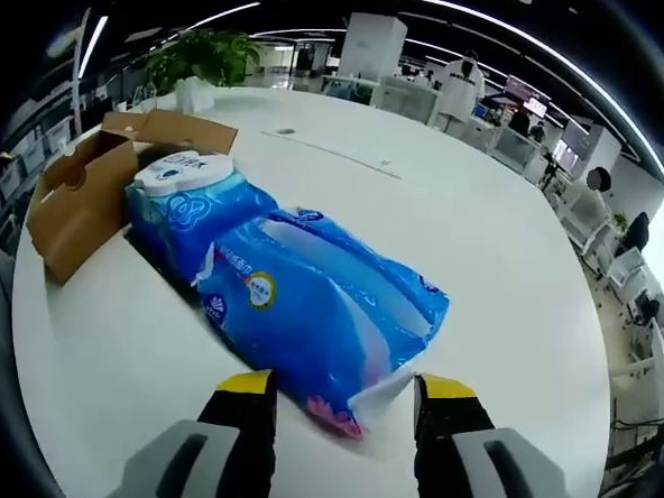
The white round lid @ column 186, row 172 appears at a camera distance of 15 cm.
Measured from the camera, the point at column 201, row 248 is 14 cm away.
The distance between the lens and the point at column 288, row 352 is 11 cm.
The distance between the lens and the point at column 475, row 249 is 25 cm.
The estimated distance from the white round lid @ column 186, row 172 to the point at column 475, row 249 is 30 cm.
In terms of distance to the camera, between the point at column 531, row 291 and the point at column 227, row 251 the larger belongs to the point at column 531, row 291.
